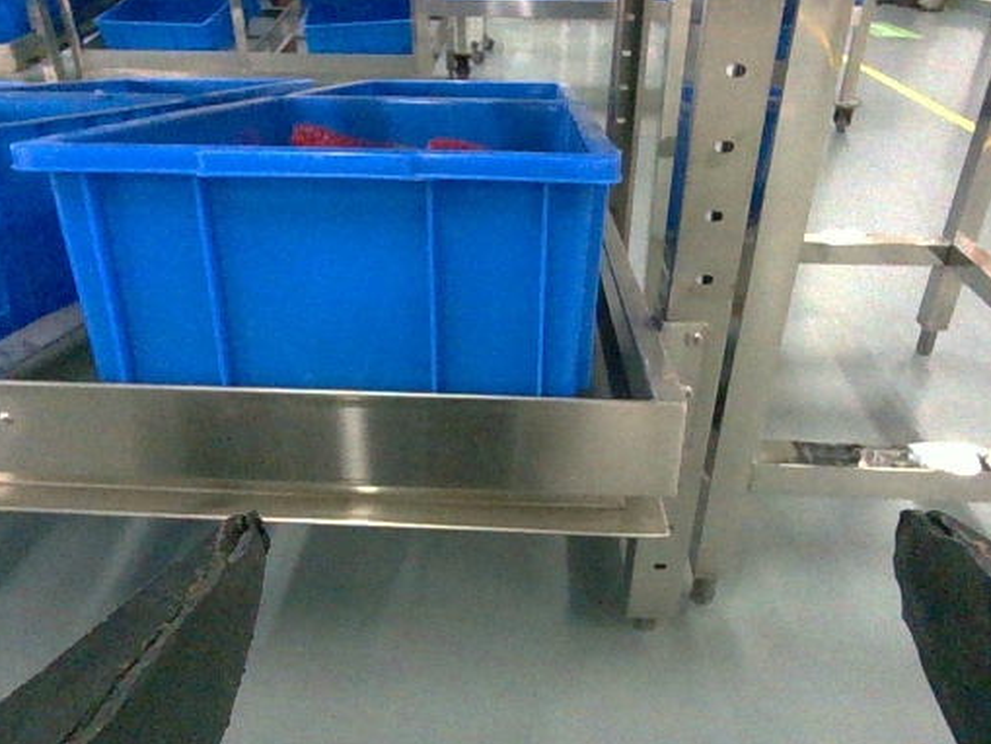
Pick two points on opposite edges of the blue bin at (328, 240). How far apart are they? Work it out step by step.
Physical span ≈ 32.5 cm
Endpoints: (64, 233), (597, 249)
Span in the image = sqrt((597 - 64)^2 + (249 - 233)^2) = 533 px
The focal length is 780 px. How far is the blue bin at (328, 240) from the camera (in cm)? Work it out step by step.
Depth = focal length * physical span / span in the image = 780 * 32.5 / 533 = 47.6 cm
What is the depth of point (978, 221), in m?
1.196
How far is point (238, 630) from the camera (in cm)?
9.1
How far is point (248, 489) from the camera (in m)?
0.532
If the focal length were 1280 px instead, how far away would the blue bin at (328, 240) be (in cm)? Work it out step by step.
Depth = focal length * physical span / span in the image = 1280 * 32.5 / 533 = 78.0 cm
